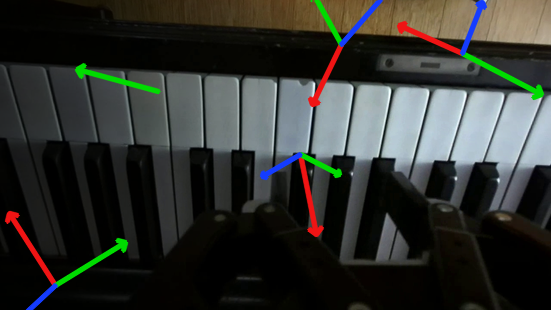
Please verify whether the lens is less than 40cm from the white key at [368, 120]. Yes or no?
yes
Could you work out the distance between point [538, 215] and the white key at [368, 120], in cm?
14.1cm
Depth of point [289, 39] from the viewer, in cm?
21.0cm
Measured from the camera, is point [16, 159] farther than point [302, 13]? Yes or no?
no
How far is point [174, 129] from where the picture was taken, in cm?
20.7cm
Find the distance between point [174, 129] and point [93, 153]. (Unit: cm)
5.6cm
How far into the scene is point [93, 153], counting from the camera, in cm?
20.7cm
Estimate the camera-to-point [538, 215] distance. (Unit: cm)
22.1cm
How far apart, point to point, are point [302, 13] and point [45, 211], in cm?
80.6cm
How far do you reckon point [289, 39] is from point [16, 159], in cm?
20.3cm
